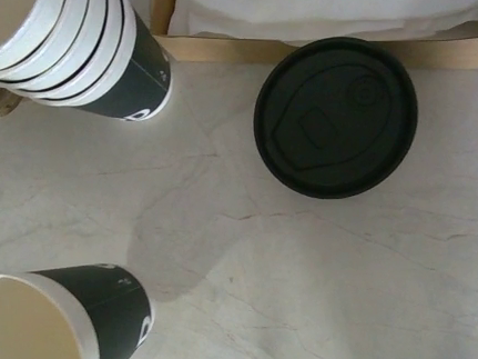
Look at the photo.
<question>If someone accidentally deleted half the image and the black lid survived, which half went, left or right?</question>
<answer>left</answer>
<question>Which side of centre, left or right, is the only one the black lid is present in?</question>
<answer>right</answer>
